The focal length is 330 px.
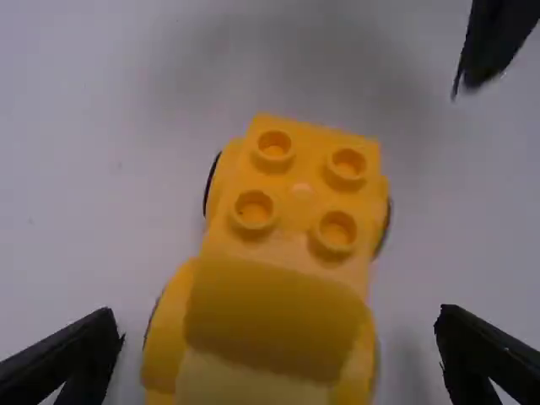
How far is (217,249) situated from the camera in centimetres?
6.7

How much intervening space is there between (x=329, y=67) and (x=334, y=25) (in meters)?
0.041

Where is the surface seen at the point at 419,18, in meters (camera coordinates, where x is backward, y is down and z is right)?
(-0.219, -0.125, 0.096)

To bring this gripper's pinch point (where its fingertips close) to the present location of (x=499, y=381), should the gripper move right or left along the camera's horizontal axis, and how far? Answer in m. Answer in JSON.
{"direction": "right", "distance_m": 0.047}

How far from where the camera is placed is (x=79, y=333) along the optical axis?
0.251 feet

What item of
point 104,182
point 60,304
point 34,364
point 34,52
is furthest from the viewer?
point 34,52

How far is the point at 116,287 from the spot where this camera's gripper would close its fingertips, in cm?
6.1

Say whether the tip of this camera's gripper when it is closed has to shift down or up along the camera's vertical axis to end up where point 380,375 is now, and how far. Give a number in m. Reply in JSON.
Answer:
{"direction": "down", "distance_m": 0.023}

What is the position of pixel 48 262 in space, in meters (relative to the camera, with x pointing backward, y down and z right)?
(-0.117, 0.021, -0.082)

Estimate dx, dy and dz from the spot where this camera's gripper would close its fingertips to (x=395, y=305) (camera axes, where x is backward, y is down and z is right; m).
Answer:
(-0.028, 0.003, 0.044)

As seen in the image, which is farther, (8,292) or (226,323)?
(8,292)

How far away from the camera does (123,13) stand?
191 millimetres

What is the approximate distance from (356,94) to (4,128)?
0.552 feet

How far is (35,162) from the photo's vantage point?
137 millimetres

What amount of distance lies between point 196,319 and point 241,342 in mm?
11

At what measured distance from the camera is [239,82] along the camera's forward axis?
0.564ft

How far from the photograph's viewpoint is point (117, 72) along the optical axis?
16.7 cm

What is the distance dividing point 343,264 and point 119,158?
11.5cm

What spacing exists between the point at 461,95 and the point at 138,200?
0.179 meters

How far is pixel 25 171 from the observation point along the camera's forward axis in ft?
0.442

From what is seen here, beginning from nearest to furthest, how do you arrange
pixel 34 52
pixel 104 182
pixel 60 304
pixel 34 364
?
pixel 34 364 → pixel 60 304 → pixel 104 182 → pixel 34 52

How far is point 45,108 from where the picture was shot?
0.152m

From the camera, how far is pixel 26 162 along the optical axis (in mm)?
137

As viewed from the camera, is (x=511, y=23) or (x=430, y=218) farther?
(x=430, y=218)

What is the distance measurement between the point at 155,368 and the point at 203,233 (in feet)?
0.184

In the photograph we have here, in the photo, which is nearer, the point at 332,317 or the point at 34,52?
the point at 332,317

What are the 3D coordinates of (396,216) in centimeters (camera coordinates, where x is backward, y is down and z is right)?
(-14.2, 0.5, 5.1)
